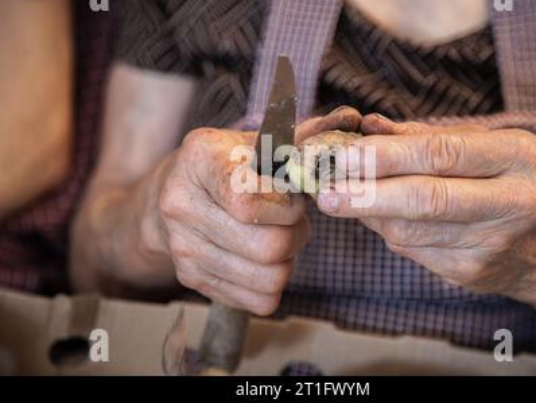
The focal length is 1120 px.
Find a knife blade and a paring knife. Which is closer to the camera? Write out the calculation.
Knife blade: pixel (278, 119), depth ≈ 49.5 cm
Paring knife: pixel (218, 314), depth ≈ 61.2 cm
Comparison: 49.5 < 61.2
Answer: knife blade
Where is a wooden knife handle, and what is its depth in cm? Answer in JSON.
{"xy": [222, 340], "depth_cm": 61.5}
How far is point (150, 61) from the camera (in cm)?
72.1
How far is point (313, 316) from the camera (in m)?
0.67
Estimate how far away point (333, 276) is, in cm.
65.8
